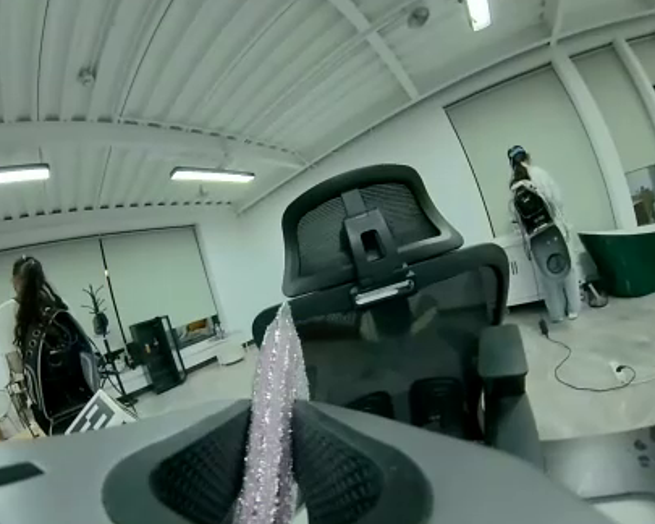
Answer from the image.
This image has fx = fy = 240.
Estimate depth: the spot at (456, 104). 274.9 cm
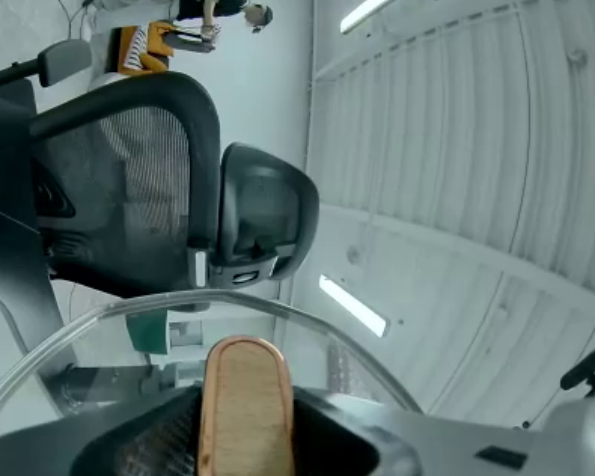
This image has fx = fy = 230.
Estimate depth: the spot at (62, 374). 17.1 cm
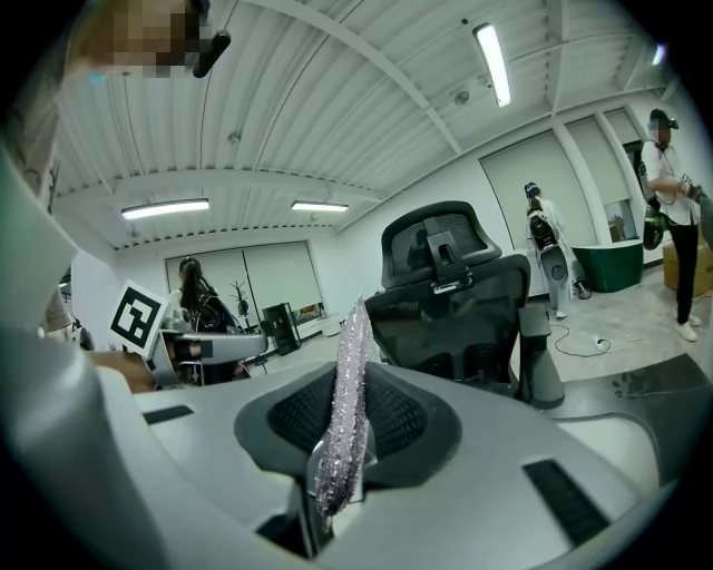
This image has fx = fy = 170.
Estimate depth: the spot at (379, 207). 389.8 cm
